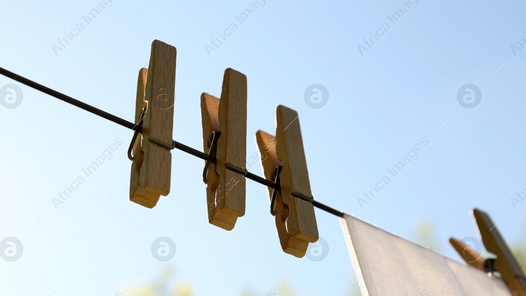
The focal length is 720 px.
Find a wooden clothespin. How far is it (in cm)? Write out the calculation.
Pixel: (154, 127)
Edges: (147, 206), (161, 42)
Size in the image = sqrt((161 - 147)^2 + (206 - 42)^2) = 165 px
Physical size ≈ 7.0 cm
Depth = focal length * physical size / size in the image = 720 * 7.0 / 165 = 30.5 cm
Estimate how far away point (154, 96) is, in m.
0.315
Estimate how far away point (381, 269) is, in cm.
38.1
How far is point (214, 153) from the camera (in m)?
0.331
